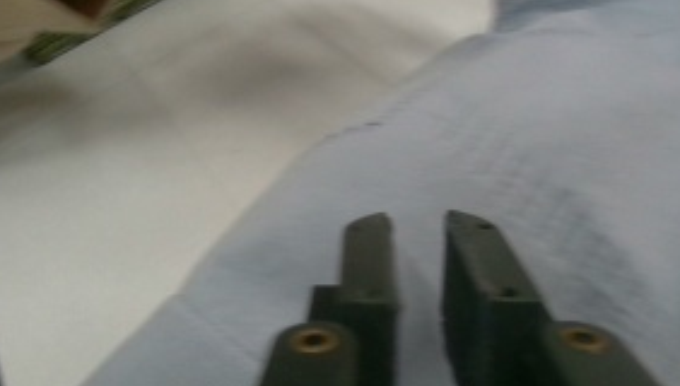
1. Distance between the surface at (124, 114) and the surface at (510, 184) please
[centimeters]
21.2 centimeters
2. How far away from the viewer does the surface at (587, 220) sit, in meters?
0.146 meters
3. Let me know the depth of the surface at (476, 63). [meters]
0.181 meters
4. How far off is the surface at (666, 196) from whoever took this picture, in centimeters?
16.0 centimeters
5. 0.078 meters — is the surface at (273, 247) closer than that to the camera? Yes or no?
no
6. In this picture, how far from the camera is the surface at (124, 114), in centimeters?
28.2 centimeters
